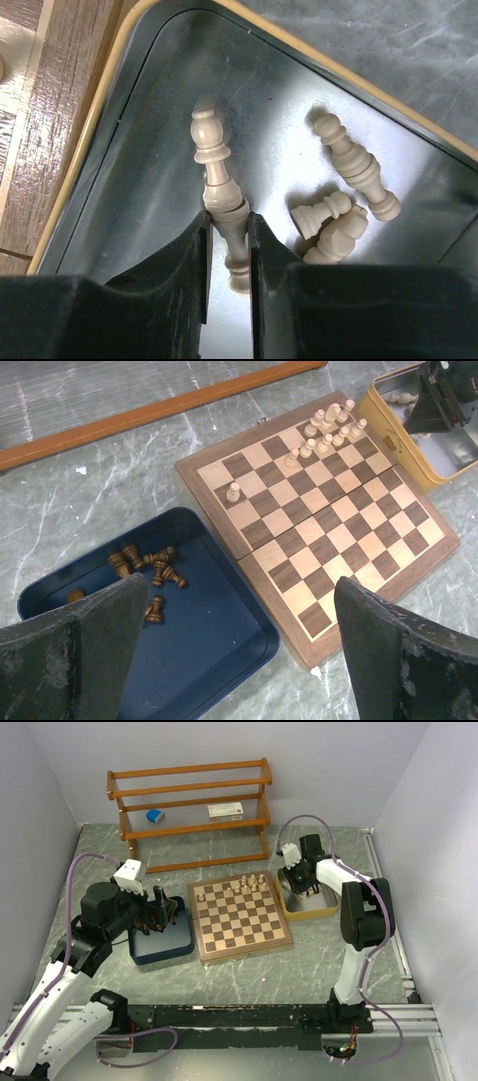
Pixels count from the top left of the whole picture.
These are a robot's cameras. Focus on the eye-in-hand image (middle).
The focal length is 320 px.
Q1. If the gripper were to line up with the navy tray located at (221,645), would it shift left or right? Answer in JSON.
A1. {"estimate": "left"}

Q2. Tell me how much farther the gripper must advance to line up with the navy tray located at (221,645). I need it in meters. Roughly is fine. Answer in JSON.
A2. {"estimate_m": 0.06}

